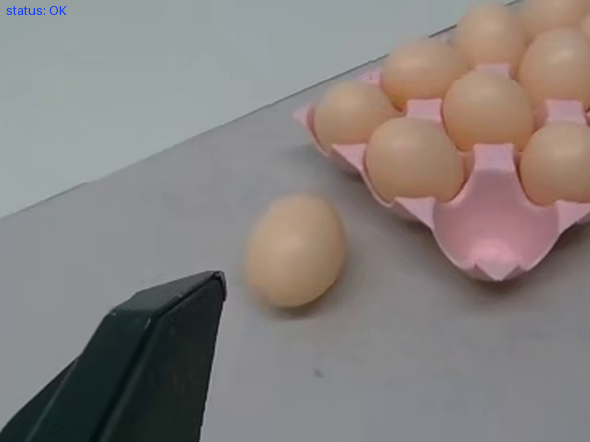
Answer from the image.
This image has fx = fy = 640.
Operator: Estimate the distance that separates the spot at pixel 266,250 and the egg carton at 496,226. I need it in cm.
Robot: 9.2 centimeters
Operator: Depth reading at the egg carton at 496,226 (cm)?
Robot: 24.8 centimeters
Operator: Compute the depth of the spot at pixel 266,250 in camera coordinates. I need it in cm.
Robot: 24.0 centimeters
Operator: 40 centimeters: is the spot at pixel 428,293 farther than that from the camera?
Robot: no
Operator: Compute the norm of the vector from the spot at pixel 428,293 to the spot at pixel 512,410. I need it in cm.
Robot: 6.1 centimeters
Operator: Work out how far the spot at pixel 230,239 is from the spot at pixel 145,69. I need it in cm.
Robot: 16.3 centimeters
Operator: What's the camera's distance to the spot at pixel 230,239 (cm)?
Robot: 28.5 centimeters
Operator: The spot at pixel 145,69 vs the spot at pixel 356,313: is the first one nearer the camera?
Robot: no
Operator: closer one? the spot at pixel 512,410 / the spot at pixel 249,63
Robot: the spot at pixel 512,410
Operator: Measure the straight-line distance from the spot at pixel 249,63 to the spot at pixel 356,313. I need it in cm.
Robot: 20.4 centimeters
